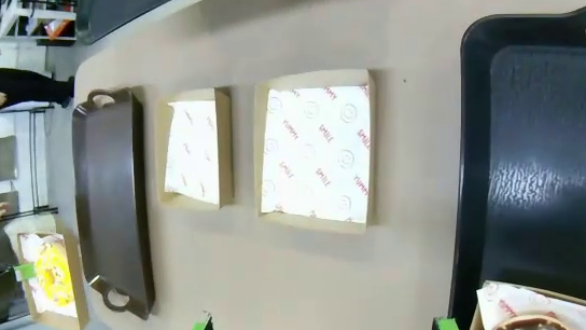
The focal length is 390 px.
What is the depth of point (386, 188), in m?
0.355
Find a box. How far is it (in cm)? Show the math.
Pixel: (312, 115)
Edge pixels: (315, 72), (315, 228)
Size in the image = 228 − 72 = 156 px
Actual size ≈ 15.8 cm
Distance = focal length × actual size / size in the image = 390 × 15.8 / 156 = 39.5 cm
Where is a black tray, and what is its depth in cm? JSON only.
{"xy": [559, 201], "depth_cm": 26.3}
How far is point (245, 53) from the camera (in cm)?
42.6
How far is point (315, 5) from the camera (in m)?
0.364
